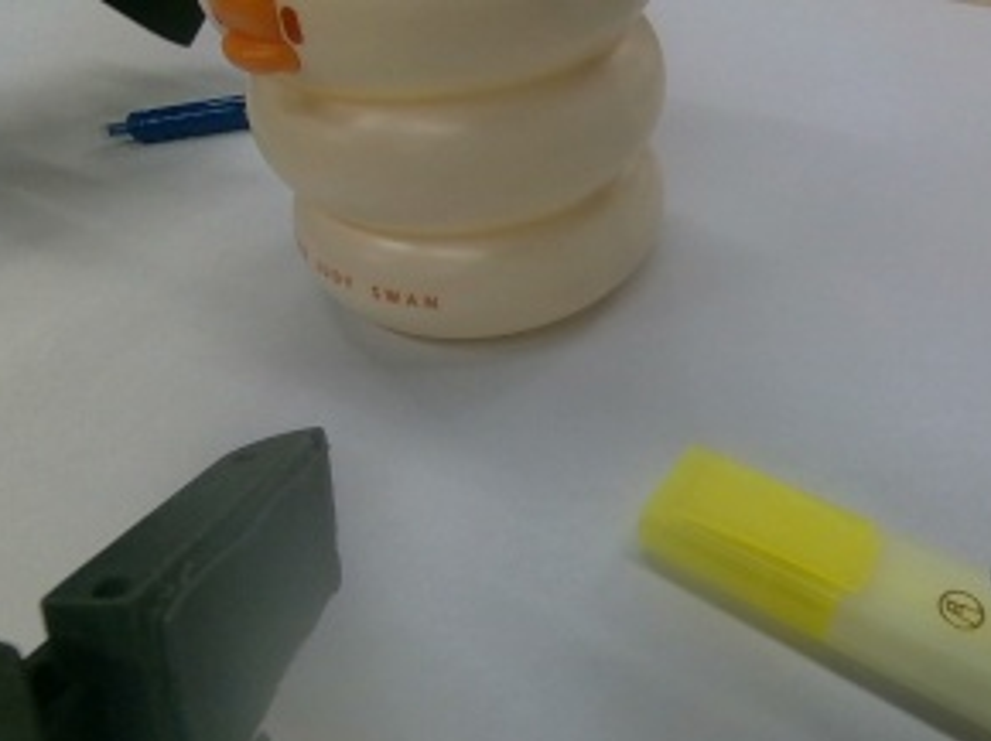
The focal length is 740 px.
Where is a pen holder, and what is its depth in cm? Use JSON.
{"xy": [456, 114], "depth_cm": 14.9}
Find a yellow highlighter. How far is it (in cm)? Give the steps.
Pixel: (876, 606)
Opposite edges: (897, 701), (971, 571)
Size in the image = sqrt((971 - 897)^2 + (701 - 571)^2) = 150 px
Real size: about 2.6 cm
Depth = focal length * real size / size in the image = 740 * 2.6 / 150 = 12.8 cm
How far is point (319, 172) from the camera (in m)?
0.159
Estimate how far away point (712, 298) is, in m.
0.204
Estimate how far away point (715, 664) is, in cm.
13.4
